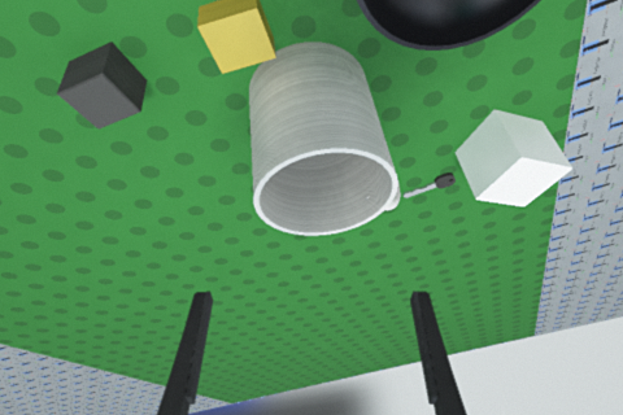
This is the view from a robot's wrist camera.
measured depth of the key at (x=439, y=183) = 41cm.
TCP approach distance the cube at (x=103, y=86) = 14cm.
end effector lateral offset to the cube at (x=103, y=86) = 12cm left.
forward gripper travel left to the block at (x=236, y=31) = 16cm.
